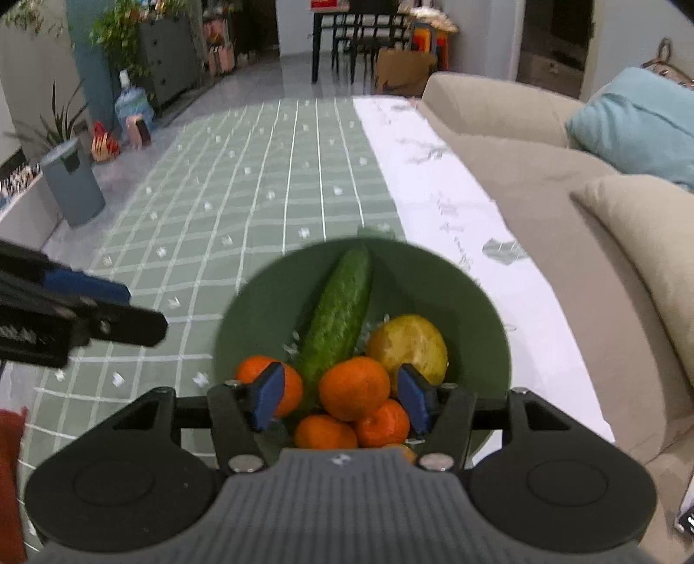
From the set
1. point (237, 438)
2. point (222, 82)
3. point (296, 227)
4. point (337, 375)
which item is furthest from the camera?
point (222, 82)

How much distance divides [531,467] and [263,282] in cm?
22.1

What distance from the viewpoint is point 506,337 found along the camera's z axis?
0.193m

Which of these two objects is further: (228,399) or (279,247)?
(279,247)

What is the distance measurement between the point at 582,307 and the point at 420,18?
2684 mm

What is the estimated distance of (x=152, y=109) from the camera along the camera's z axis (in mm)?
2049

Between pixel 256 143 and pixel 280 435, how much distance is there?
568mm

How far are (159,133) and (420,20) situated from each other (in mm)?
2212

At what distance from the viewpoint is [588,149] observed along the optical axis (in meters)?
0.629

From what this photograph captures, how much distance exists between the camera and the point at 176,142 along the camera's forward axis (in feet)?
2.142

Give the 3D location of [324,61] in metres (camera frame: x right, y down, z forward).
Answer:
(-0.219, -2.727, 3.127)

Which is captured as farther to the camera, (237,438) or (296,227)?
(296,227)

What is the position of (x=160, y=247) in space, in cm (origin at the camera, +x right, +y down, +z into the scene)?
(-24.9, -6.2, 39.2)

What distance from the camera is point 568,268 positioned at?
341mm

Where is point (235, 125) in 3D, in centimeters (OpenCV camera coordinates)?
(-26.2, -40.7, 68.6)

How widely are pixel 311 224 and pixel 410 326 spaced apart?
0.734 feet

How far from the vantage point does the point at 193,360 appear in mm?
279

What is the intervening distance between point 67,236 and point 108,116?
53.41 inches

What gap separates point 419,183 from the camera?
46.8cm

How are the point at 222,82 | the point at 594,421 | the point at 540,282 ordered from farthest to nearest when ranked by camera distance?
the point at 222,82 > the point at 540,282 > the point at 594,421

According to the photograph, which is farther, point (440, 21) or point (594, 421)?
point (440, 21)

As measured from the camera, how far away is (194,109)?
2291 mm

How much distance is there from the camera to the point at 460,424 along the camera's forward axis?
68 millimetres
